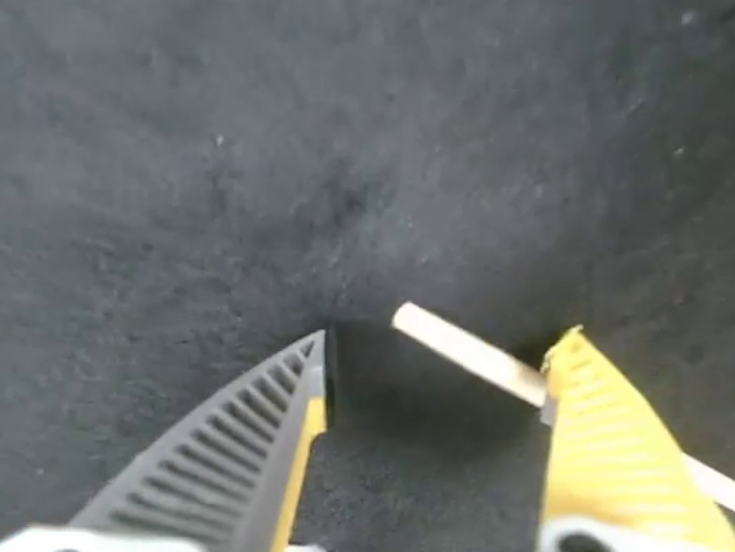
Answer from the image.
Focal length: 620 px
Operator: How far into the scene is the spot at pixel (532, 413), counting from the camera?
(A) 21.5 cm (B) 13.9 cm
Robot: (B)
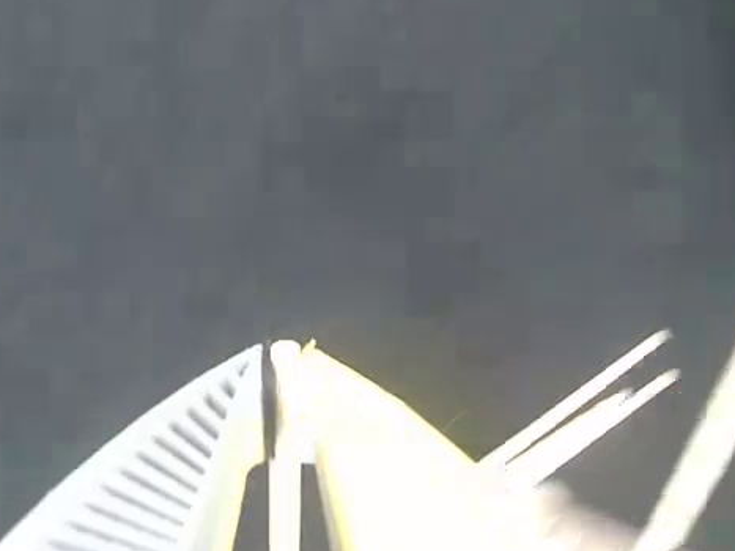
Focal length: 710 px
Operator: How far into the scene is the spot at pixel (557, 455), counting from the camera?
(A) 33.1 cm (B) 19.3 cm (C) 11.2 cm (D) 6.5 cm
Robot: (A)
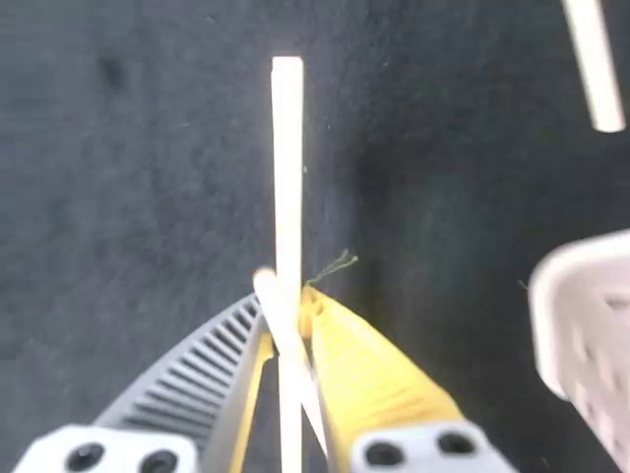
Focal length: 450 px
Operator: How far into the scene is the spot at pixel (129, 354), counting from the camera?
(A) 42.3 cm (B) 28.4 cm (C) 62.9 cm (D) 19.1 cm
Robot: (D)
